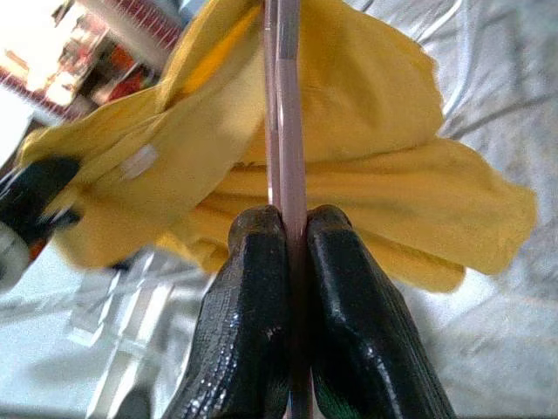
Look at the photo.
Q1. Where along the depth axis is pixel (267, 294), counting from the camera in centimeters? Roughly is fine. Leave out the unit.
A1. 6

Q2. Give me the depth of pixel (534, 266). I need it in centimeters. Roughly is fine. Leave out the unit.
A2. 73

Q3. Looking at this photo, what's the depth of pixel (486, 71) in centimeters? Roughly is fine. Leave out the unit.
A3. 101

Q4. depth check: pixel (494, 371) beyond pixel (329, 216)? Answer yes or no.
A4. Yes

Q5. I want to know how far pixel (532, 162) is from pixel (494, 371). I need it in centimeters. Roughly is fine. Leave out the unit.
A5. 47

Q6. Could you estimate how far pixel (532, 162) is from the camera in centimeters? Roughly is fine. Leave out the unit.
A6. 82

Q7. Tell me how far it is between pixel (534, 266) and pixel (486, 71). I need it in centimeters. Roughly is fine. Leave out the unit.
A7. 59

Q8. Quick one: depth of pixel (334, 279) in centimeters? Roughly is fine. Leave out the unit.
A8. 6

